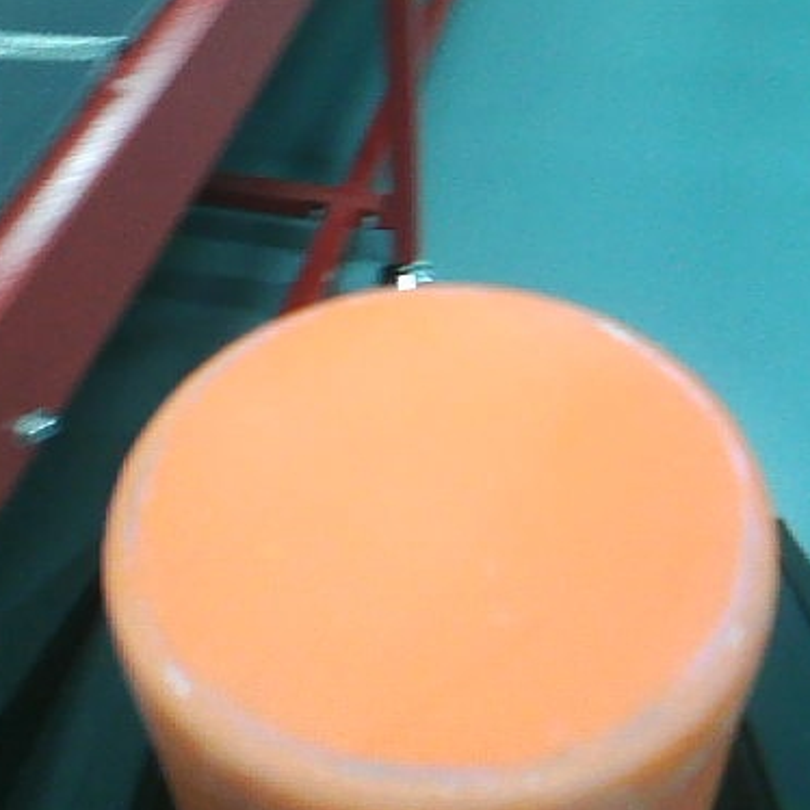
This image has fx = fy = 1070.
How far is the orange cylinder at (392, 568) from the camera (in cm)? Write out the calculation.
Physical size ≈ 5.1 cm
Edges: (102, 568), (776, 568)
Size in pixels = 776 − 102 = 674 px
Distance = focal length × physical size ÷ size in pixels = 1070 × 5.1 ÷ 674 = 8.1 cm
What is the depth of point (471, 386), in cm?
9.3
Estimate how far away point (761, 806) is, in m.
0.078
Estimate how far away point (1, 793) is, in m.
0.083
